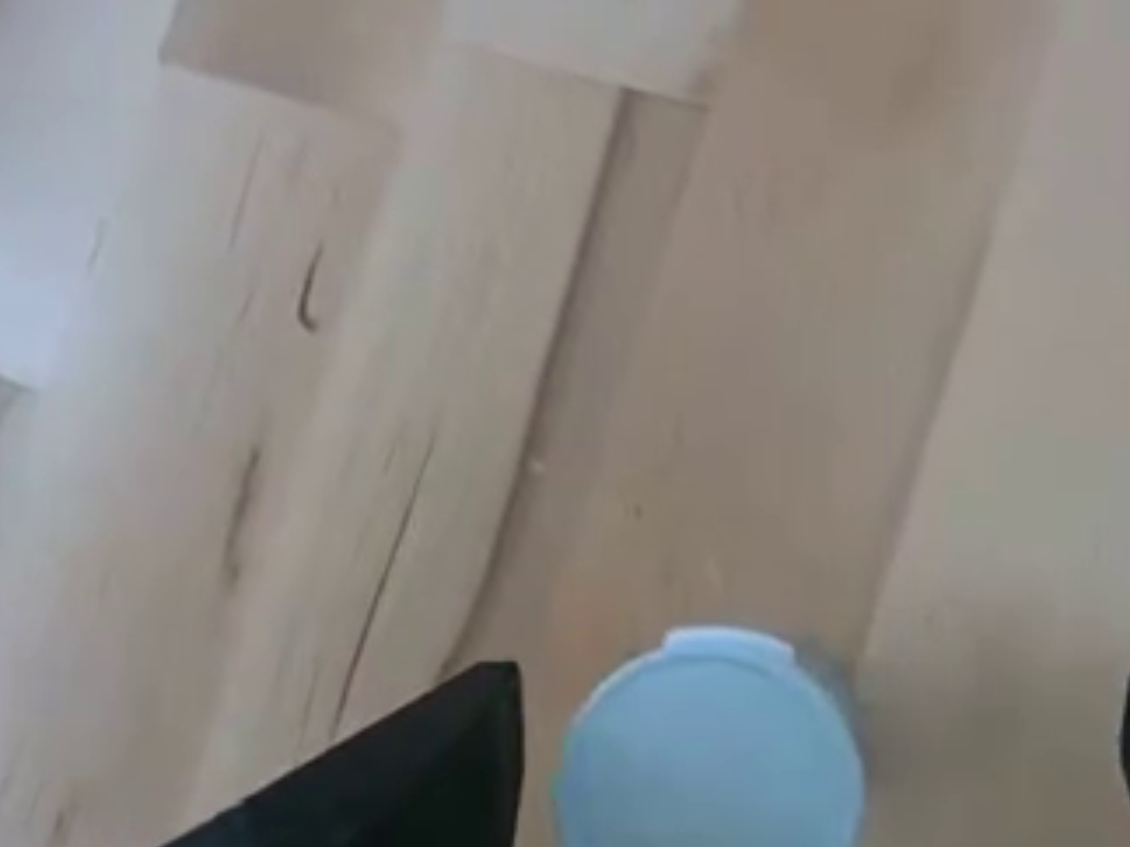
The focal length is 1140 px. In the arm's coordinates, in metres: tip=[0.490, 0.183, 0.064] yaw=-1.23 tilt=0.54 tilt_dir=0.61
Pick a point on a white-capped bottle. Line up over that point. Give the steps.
White-capped bottle: pixel (715, 789)
Going straight down, the gripper lands at: (832, 711)
Error right in the picture ≈ -0.008 m
Error up in the picture ≈ -0.006 m
Picture right, in the arm's axes = (cos(yaw), sin(yaw)) = (cos(-1.23), sin(-1.23)) = (0.334, -0.942)
Picture up, in the arm's axes = (-sin(yaw), cos(yaw)) = (0.942, 0.334)
Move = error right × picture right + error up × picture up = -0.008 × (0.334, -0.942) + (-0.006) × (0.942, 0.334) = (-0.008, 0.006) m
New position = tip + move = (0.490, 0.183) + (-0.008, 0.006) = (0.482, 0.189) m
Distance to move = √((-0.008)² + 0.006²) = 0.010 m
Already lined up (within 0.02 m)? 0.010 < 0.02, so yes
